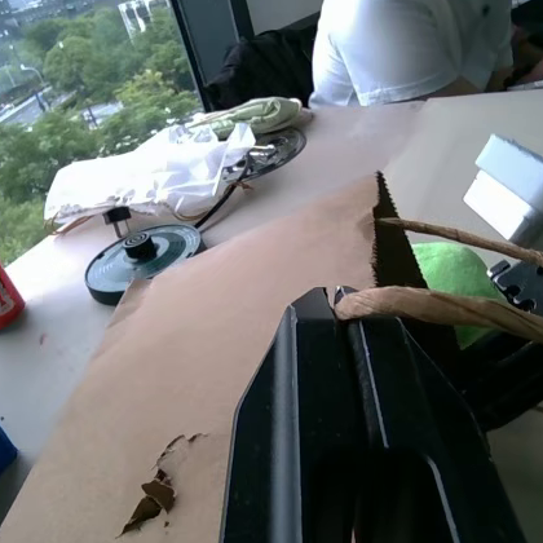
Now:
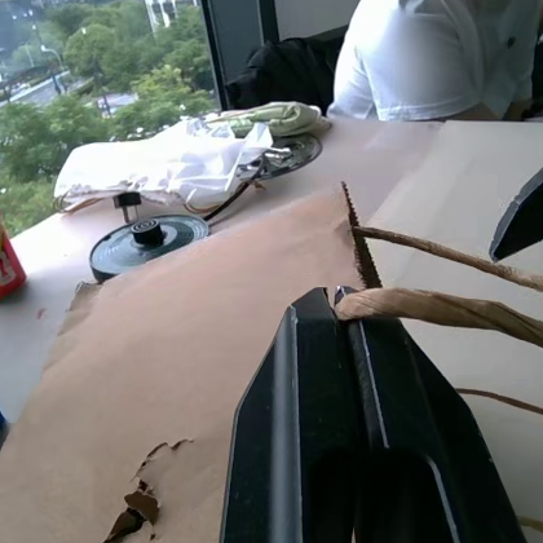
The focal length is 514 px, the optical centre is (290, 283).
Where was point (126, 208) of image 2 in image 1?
[116, 224]
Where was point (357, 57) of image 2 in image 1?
[332, 44]
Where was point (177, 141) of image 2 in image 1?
[160, 150]
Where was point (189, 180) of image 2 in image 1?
[176, 188]
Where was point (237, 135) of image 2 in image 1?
[219, 137]
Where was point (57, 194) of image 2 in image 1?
[47, 217]
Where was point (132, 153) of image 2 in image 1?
[116, 167]
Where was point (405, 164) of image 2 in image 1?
[389, 149]
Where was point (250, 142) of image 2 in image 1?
[233, 144]
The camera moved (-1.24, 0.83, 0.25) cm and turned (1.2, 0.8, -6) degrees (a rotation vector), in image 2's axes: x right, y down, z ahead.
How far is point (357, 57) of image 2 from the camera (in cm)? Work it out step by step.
Same point in image 1: (332, 44)
Lens distortion: small
With the camera's turn undone = (332, 44) rotated by (-1.2, -0.8, 6) degrees = (348, 63)
Shift in x = 348 - 357 = -9 px, too small to triangulate
Depth ≈ 89.6 cm
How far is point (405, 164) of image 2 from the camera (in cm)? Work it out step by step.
Same point in image 1: (389, 149)
Lens distortion: small
With the camera's turn undone = (389, 149) rotated by (-1.2, -0.8, 6) degrees = (394, 171)
Shift in x = 394 - 405 = -11 px
Pixels from centre = 394 - 290 = 104 px
Depth = (focal length × move right - pixels from centre × move ahead) / shift = (514 × (-1.24) - 104 × 0.25) / (-11) = (-637.36 - 26) / (-11) = -663.36 / (-11) = 60.3 cm
